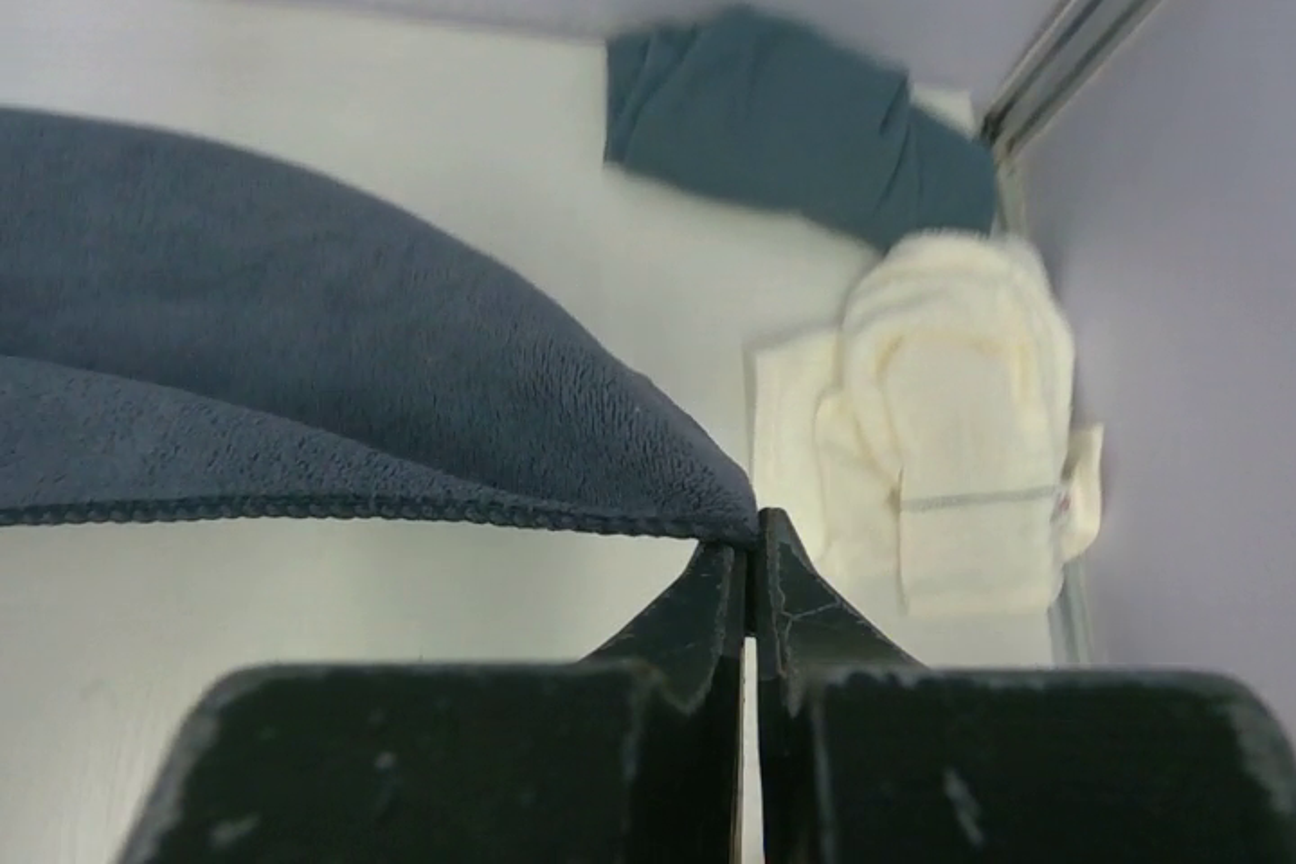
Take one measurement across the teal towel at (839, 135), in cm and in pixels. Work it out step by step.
Actual size ~ 26.2 cm
Endpoints: (607, 66), (993, 182)
Size in the image = sqrt((993 - 607)**2 + (182 - 66)**2) = 403 px
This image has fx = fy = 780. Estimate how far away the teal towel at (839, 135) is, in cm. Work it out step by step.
Depth = focal length * actual size / size in the image = 780 * 26.2 / 403 = 50.7 cm
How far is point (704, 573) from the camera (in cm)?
10.8
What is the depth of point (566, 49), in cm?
50.7
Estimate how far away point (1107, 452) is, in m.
0.522
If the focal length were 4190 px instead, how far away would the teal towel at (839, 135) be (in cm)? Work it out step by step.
Depth = focal length * actual size / size in the image = 4190 * 26.2 / 403 = 272.4 cm
